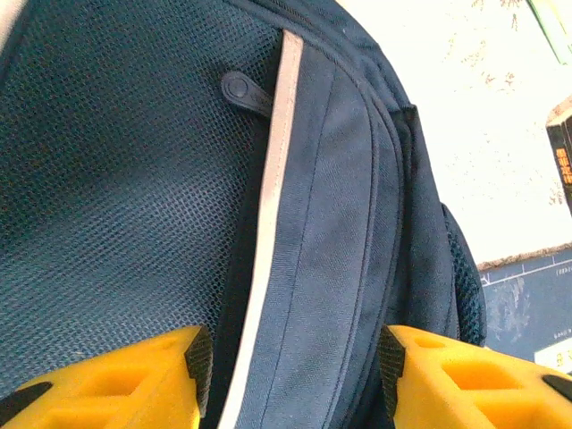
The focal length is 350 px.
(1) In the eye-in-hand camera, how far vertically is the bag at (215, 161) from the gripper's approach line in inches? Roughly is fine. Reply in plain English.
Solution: The up/down offset of the bag at (215, 161) from the tool axis, in the tool frame, is 1 inch up.
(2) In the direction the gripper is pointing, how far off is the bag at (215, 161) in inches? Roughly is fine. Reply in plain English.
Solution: The forward offset of the bag at (215, 161) from the gripper's fingertips along the approach axis is 3 inches.
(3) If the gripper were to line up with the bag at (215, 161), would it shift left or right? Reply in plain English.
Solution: Compared with the jaws, the bag at (215, 161) is off to the left.
